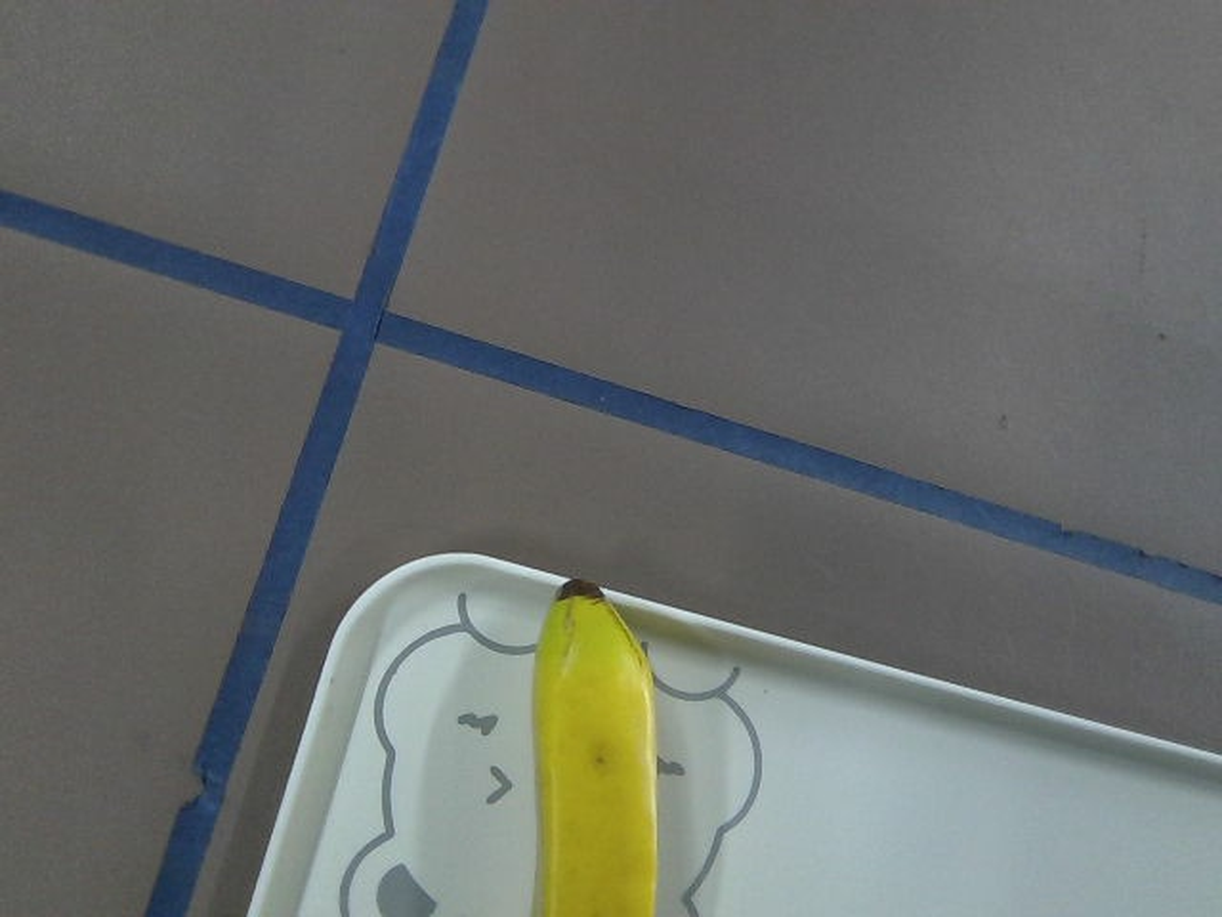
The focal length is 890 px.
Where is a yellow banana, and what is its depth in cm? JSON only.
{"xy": [596, 746], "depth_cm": 21.6}
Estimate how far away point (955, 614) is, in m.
0.28
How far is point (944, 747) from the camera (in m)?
0.28
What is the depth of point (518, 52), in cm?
28.1
